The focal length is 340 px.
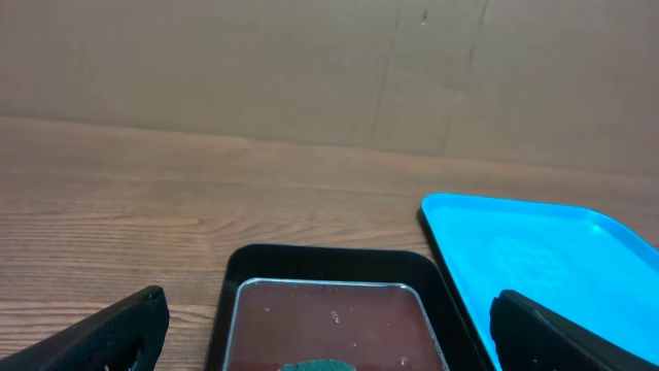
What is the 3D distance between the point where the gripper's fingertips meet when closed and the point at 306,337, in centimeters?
19.7

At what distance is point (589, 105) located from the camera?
63.8cm

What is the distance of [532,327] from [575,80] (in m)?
0.71

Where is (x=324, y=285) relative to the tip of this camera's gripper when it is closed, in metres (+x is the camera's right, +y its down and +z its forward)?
(-0.005, 0.061, 0.225)

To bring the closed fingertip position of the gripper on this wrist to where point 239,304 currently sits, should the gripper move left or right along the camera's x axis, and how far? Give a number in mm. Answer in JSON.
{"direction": "left", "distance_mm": 78}

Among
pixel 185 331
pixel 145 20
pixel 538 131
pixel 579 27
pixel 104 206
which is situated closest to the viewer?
pixel 185 331

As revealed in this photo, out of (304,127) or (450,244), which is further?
(304,127)

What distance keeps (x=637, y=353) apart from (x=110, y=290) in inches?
18.64

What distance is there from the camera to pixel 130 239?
0.34 meters

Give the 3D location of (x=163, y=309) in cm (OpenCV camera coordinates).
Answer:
(-4.7, 3.4, 9.3)

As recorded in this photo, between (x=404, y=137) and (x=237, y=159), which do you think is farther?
(x=404, y=137)

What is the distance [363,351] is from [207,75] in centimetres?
47.9

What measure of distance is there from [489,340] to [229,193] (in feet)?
1.10

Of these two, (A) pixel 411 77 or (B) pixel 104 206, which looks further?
(A) pixel 411 77

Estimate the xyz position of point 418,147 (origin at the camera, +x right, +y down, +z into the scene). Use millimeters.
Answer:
(170, -75, 647)

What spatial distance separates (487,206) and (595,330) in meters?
0.20

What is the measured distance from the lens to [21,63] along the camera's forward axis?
512 millimetres

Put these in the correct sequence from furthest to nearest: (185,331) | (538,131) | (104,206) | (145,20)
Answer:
(538,131) → (145,20) → (104,206) → (185,331)

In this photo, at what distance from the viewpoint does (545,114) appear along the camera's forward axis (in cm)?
63.8

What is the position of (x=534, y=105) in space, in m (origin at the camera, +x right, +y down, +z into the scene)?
(0.386, -0.153, 0.627)

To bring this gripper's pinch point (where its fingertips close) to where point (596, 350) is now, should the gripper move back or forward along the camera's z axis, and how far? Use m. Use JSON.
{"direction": "back", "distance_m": 0.034}

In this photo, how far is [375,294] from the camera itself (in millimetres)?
320

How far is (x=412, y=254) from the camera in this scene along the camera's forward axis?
31.7 centimetres

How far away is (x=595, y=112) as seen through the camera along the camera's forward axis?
0.65 metres

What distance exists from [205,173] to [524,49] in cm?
56.7

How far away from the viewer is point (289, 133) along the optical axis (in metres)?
0.61

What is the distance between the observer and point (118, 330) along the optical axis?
7.3 centimetres
